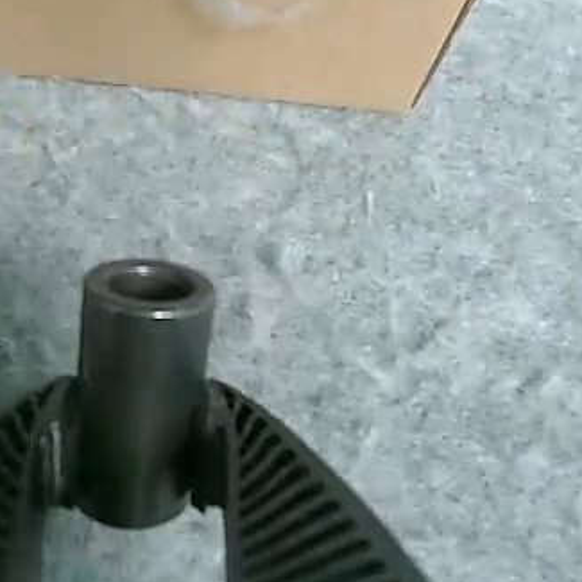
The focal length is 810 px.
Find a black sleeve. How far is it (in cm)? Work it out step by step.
Location: (147, 357)
Opposite edges: (129, 527), (152, 258)
Size in pixels = sqrt((152 - 129)^2 + (527 - 258)^2) = 270 px
Physical size: about 4.2 cm
Distance from the camera = focal length * physical size / size in pixels = 810 * 4.2 / 270 = 12.6 cm
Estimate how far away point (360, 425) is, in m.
0.197
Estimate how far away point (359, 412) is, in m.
0.199
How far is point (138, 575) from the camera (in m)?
0.173
